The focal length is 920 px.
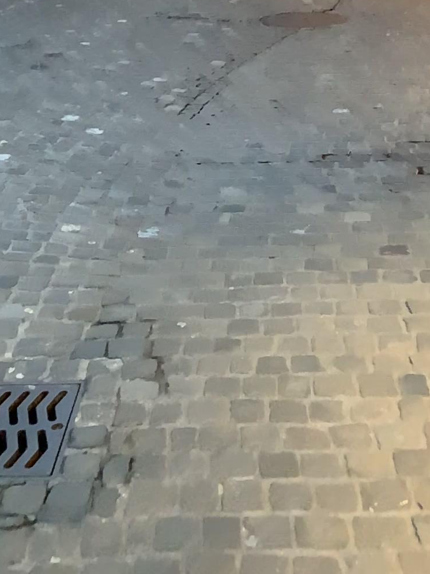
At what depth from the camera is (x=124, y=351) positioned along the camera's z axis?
2550 mm

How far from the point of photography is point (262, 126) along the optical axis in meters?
4.46

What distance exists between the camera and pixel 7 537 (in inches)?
74.3

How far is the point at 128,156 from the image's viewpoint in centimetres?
411

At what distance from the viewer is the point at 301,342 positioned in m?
2.52

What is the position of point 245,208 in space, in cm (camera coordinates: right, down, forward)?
(12, -30, 346)

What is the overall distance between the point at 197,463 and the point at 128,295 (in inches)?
35.1

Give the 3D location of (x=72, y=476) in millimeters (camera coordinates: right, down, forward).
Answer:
(-314, 413, 2060)

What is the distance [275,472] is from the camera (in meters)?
2.02

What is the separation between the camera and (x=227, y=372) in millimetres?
2408

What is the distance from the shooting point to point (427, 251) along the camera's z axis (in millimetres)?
2993

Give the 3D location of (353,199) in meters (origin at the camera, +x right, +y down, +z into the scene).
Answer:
(0.52, -0.33, 3.46)

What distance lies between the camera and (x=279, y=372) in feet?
7.85
